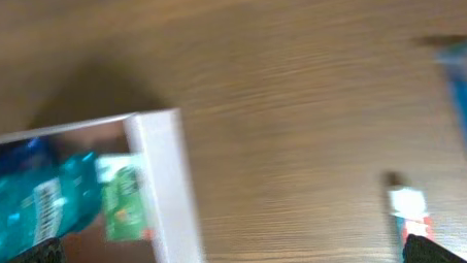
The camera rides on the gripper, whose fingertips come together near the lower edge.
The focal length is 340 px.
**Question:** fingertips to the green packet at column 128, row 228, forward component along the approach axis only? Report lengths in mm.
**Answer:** 192

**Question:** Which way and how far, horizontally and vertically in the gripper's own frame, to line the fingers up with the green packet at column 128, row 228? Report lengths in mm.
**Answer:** 100 to the left and 154 down

